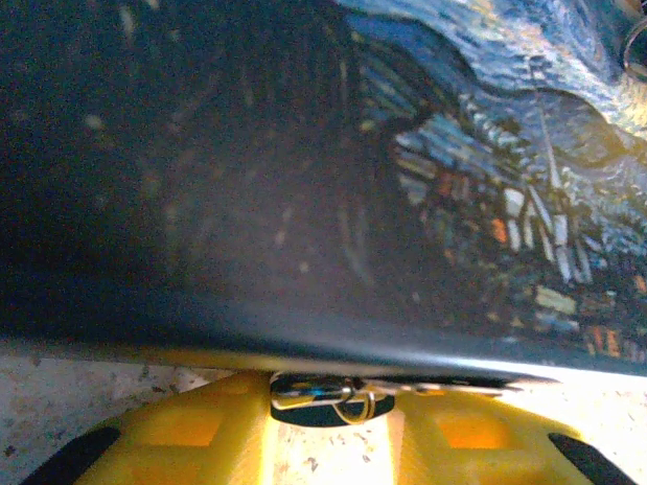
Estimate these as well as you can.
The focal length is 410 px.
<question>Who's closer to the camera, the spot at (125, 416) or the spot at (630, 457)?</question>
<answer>the spot at (125, 416)</answer>
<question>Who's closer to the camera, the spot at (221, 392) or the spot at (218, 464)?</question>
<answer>the spot at (218, 464)</answer>
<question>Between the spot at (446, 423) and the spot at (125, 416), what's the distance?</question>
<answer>5.4 centimeters</answer>
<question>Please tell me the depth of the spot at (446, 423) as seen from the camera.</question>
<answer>6.8 centimeters</answer>
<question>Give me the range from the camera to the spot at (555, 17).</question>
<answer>7.0 centimeters</answer>
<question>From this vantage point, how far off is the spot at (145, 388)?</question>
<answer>8.7 centimeters</answer>
